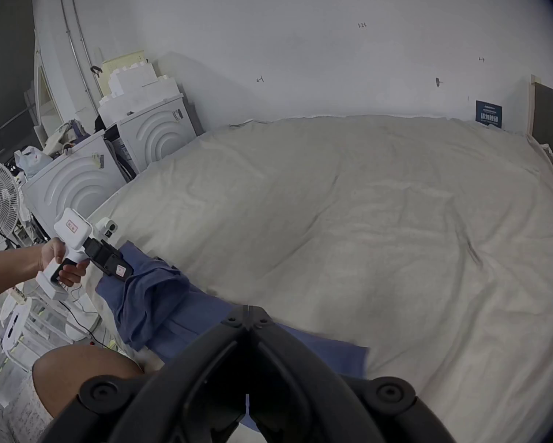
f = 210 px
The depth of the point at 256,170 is 58.0 cm.
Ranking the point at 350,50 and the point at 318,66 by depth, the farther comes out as the point at 318,66.
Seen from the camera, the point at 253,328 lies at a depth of 8.0 cm.
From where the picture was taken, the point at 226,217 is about 43.8 cm away.
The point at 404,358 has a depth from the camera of 17.1 cm.
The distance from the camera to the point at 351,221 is 34.8 cm.
